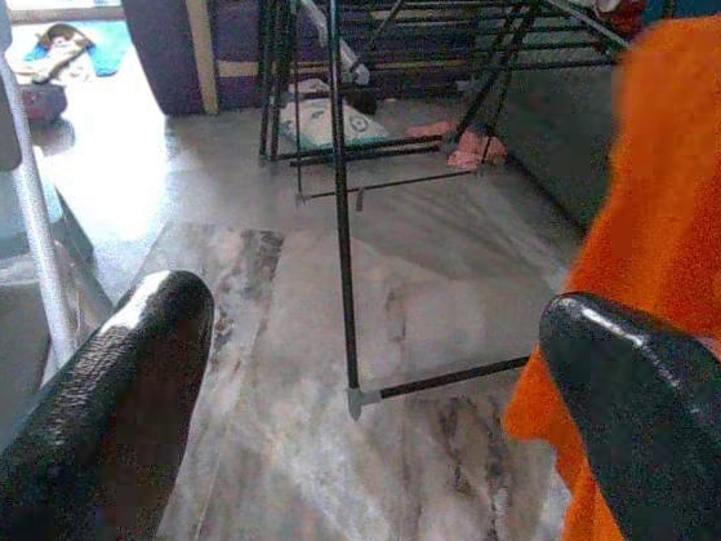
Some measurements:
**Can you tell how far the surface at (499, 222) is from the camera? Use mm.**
About 1332 millimetres.

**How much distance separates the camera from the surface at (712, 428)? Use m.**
About 0.062 metres.

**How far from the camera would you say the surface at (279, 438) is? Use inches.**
About 33.7 inches.

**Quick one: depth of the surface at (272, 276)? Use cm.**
About 111.7 centimetres.

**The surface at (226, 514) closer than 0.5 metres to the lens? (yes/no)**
No.

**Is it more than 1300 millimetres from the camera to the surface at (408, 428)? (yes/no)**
No.

